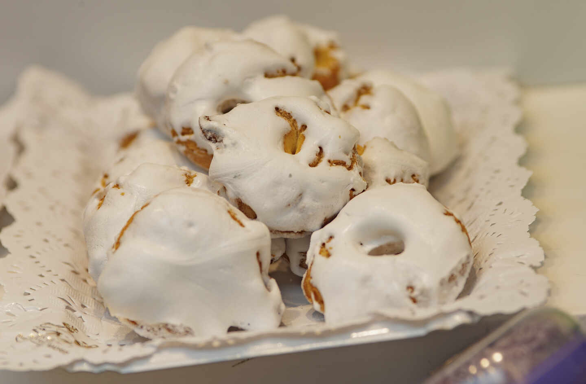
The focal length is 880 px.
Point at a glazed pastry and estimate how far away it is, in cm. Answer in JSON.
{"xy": [190, 268], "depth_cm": 34.0}
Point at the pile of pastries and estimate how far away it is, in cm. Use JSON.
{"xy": [274, 186], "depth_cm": 35.8}
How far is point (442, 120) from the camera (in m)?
0.468
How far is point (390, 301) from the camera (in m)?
0.341
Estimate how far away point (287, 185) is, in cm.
35.8
